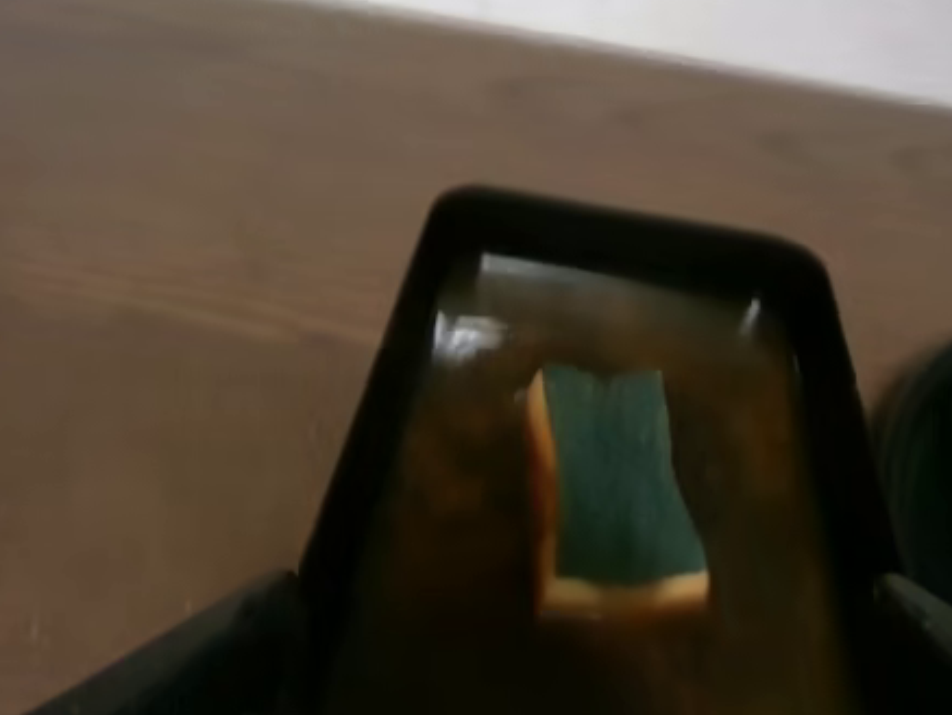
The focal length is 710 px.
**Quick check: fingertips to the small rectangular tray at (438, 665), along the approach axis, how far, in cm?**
8.6cm

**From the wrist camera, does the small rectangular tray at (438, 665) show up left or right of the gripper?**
left

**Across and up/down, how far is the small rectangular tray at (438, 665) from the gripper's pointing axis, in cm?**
left by 4.5cm; down by 11.2cm

